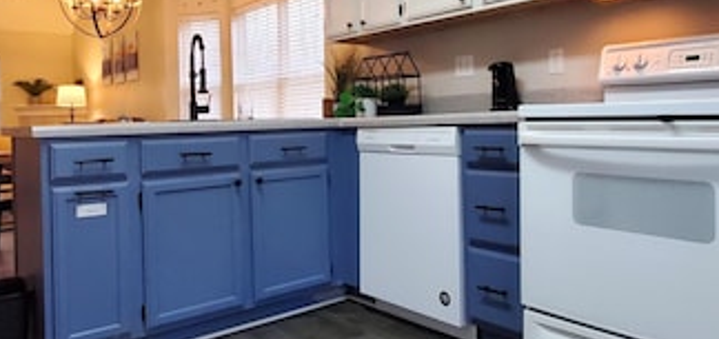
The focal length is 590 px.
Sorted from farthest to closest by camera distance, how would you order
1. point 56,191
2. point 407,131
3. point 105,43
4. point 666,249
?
point 105,43 > point 407,131 > point 56,191 > point 666,249

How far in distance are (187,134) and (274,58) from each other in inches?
127

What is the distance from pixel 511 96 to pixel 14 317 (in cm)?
217

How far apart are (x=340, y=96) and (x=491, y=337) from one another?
166 cm

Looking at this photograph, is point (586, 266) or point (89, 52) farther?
point (89, 52)

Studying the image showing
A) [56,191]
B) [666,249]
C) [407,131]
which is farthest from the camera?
[407,131]

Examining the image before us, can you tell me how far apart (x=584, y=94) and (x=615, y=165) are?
82 centimetres

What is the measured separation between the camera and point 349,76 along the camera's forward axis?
371 cm

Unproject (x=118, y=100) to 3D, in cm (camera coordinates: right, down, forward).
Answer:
(-325, -95, 788)

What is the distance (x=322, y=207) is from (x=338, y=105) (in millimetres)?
772

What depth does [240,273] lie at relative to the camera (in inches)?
101

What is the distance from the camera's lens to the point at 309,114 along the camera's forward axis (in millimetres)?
5055

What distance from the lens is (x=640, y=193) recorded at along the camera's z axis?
5.68 ft

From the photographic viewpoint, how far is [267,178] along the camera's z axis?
2.65m

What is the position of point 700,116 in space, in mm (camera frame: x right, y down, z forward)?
(904, -147, 1570)

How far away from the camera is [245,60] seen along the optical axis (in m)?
5.88

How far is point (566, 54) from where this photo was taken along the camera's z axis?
8.36ft

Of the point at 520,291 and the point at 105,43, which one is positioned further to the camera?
the point at 105,43

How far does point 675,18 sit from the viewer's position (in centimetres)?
222

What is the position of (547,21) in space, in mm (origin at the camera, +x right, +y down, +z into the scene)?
(845, -676, 2613)

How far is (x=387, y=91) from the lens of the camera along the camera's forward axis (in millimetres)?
3217

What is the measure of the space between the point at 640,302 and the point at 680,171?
39 cm

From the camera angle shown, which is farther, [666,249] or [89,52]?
[89,52]
